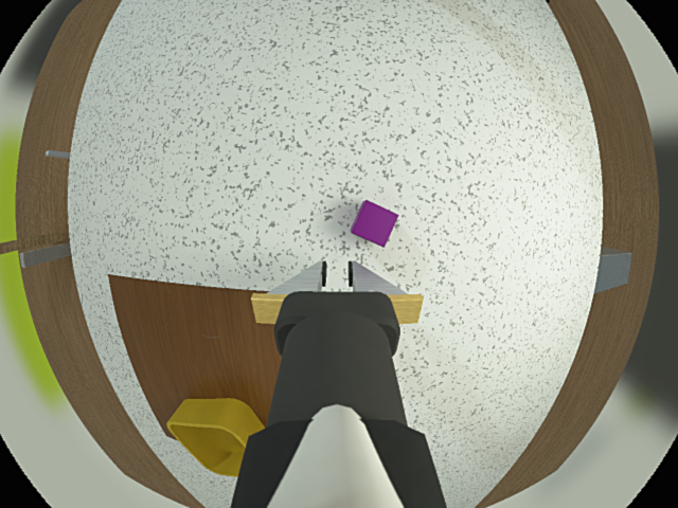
Which lies at the greater depth: the tray near (214, 440) or pixel (380, 116)?
The tray near (214, 440)

Which is closer to where the photo was taken from, the cube near (374, 223) or pixel (124, 366)?
The cube near (374, 223)

Distance from pixel (380, 116) to the tray near (214, 440)?
486 mm

